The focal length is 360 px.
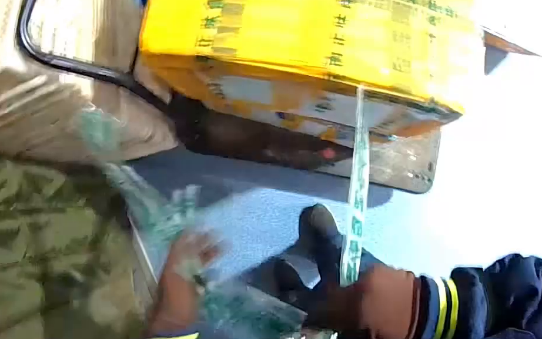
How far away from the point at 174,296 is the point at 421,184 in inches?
38.75

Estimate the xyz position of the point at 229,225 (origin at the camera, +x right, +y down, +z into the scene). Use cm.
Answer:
(-15.4, 20.8, 132.4)

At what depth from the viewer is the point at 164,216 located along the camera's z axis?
1.464 feet

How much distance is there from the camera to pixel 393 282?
31.3cm

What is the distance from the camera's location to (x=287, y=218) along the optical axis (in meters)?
1.309

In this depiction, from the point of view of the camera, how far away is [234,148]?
4.130ft

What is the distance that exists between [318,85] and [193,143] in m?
0.726

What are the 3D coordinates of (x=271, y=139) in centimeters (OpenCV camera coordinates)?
(0.0, -10.1, 122.1)

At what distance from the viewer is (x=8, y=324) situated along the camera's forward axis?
0.555 metres

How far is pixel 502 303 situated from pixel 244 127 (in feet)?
3.386

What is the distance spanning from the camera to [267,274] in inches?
50.31

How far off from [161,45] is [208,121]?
67.0cm

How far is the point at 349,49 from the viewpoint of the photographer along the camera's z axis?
520mm

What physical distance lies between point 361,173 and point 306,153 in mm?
771

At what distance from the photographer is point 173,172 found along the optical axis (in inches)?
50.32

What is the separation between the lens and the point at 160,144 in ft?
3.604

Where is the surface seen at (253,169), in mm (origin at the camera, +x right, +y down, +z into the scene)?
(-63, 0, 1317)
